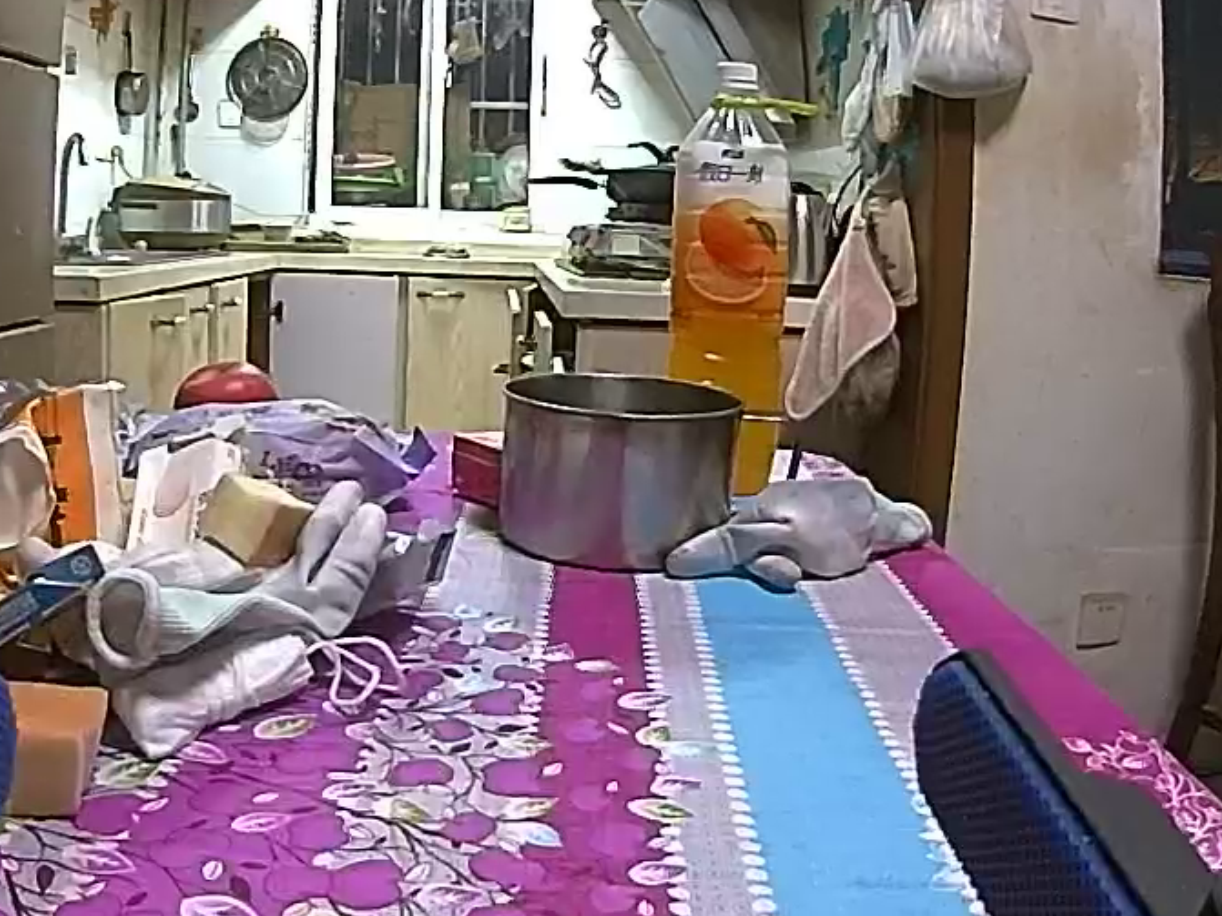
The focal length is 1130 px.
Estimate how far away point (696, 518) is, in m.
0.597
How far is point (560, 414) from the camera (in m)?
0.600
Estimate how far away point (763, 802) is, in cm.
34.4
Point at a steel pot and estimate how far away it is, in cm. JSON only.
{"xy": [614, 474], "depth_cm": 59.1}
